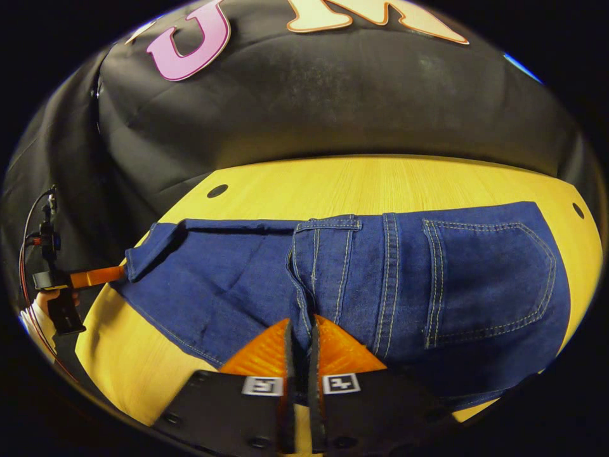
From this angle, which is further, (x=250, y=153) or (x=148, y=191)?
(x=148, y=191)

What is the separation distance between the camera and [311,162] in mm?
411

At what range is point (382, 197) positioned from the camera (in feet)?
0.939

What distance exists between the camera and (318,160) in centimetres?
41.1

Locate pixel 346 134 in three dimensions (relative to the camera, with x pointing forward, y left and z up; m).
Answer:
(0.348, -0.081, 0.206)

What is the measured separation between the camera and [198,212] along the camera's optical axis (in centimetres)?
39.8

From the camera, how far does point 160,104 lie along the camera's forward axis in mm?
323

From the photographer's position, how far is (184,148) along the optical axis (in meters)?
0.435

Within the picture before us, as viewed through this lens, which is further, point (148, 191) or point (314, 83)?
point (148, 191)

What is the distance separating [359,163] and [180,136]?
17.64 inches

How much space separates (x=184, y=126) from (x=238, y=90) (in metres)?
0.185

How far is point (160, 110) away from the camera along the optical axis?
337 millimetres

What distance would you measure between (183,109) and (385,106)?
0.442m

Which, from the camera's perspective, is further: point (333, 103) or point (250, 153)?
point (250, 153)

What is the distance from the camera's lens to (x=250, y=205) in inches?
13.94

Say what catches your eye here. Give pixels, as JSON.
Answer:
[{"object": "waist denim", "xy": [333, 266]}]

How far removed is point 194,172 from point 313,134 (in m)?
0.358

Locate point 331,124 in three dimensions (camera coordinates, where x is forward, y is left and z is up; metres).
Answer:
(0.339, -0.051, 0.223)
